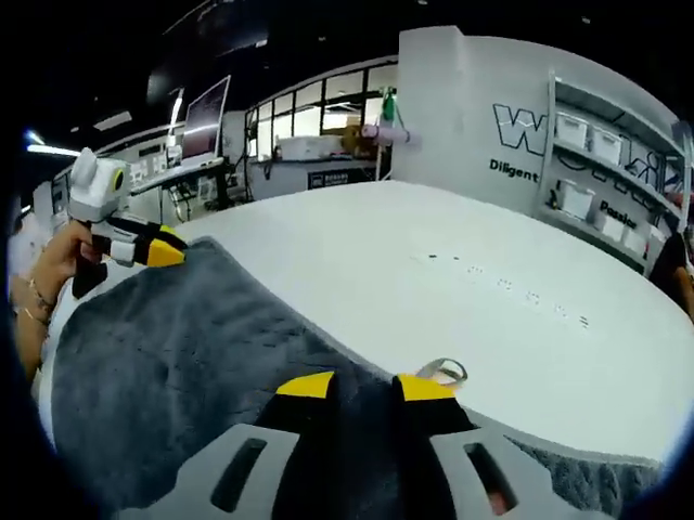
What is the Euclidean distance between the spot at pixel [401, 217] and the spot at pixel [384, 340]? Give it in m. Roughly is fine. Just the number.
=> 0.33
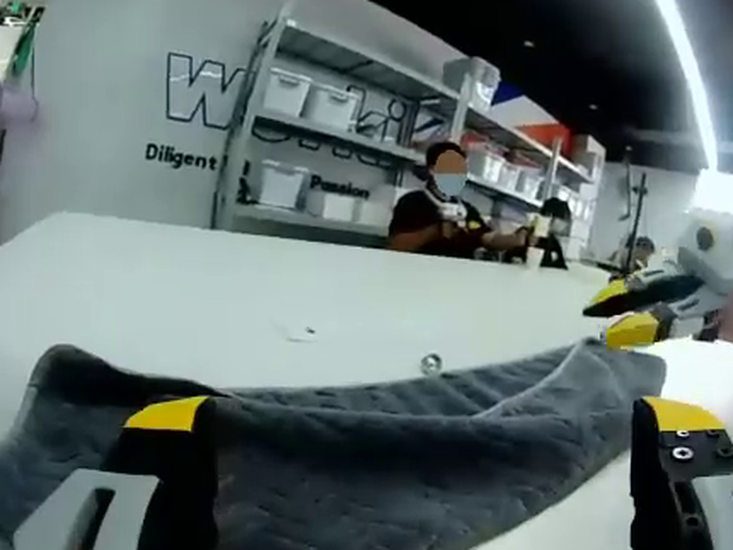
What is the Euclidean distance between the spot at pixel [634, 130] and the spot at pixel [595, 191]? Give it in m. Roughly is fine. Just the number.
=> 1.17
